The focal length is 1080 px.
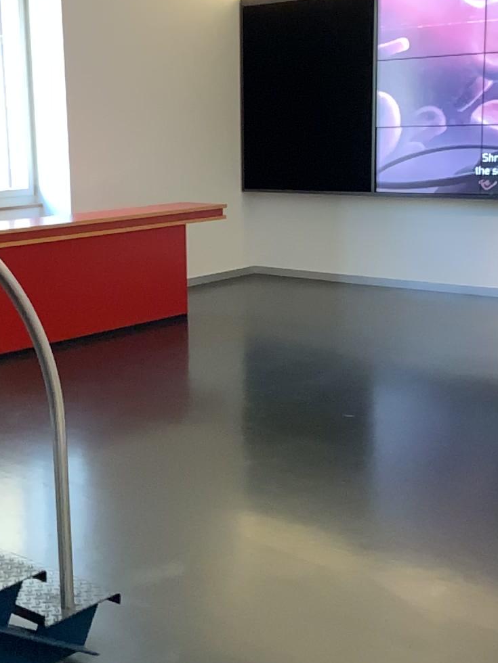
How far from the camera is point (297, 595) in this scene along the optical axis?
3688mm

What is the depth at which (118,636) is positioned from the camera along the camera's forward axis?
3.40 m

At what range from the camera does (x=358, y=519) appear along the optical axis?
14.3ft

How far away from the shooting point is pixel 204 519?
4.36m

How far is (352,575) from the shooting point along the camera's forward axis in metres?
3.84
